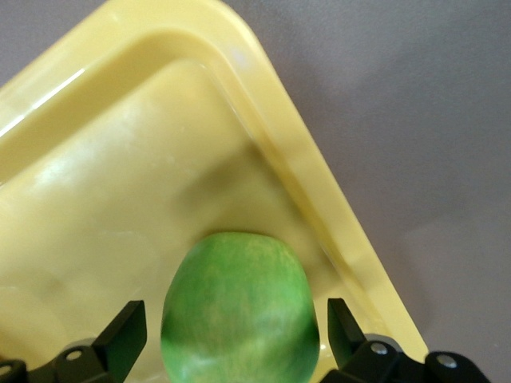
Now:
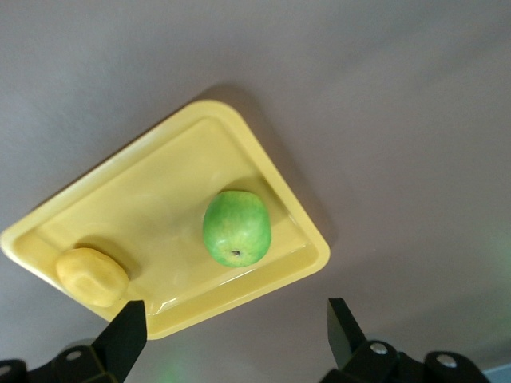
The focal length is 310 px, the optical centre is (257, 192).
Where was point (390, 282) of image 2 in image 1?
out of view
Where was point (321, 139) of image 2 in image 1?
[426, 121]
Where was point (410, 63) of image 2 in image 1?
out of view
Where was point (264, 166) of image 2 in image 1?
[309, 175]
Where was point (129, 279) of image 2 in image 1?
out of view
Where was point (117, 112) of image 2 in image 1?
out of view
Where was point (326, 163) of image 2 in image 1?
[431, 178]
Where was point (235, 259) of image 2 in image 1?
out of view
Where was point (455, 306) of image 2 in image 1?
out of view
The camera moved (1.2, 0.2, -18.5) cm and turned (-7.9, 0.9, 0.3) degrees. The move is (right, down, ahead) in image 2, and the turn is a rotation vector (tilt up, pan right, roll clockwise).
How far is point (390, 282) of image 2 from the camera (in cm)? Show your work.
Same point in image 1: out of view, so can't triangulate
Depth by eye ≈ 47.0 cm
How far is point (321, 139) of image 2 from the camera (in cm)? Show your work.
Same point in image 1: (426, 121)
Lens distortion: small
Without the rotation = (426, 121) rotated by (7.9, -0.9, -0.3) degrees = (426, 74)
Disparity in x = 426 - 321 = 105 px
Pixels from centre = 426 - 257 = 169 px
Depth = (focal length · move right - pixels from centre · move ahead) / disparity = (310 · 1.2 - 169 · (-18.5)) / 105 = (372 - (-3126.5)) / 105 = 3498.5 / 105 = 33.3 cm
